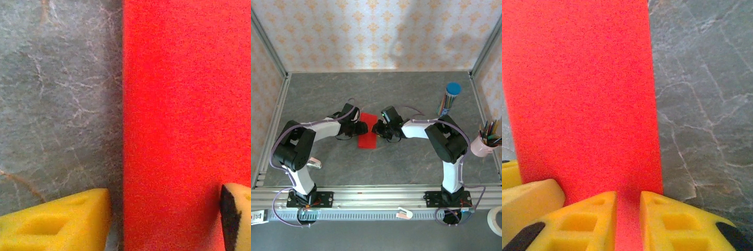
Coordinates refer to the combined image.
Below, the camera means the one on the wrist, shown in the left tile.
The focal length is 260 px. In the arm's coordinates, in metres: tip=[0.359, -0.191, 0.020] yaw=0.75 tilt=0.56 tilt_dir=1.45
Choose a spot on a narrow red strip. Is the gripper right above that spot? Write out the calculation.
Narrow red strip: at (209, 75)
Going straight down, the gripper lands at: (160, 194)
Error right in the image ~ 0.022 m
Error up in the image ~ 0.044 m
Image right, in the arm's axes = (cos(yaw), sin(yaw)) = (cos(0.75), sin(0.75)) = (0.732, 0.682)
Image up, in the arm's axes = (-sin(yaw), cos(yaw)) = (-0.682, 0.732)
Move = error right * image right + error up * image up = 0.022 * (0.732, 0.682) + 0.044 * (-0.682, 0.732) = (-0.014, 0.047) m
Goal = tip + move = (0.359, -0.191) + (-0.014, 0.047) = (0.345, -0.144) m
Length of the move = sqrt((-0.014)**2 + 0.047**2) = 0.049 m
Lined up (within 0.02 m)? 0.049 >= 0.02, so no
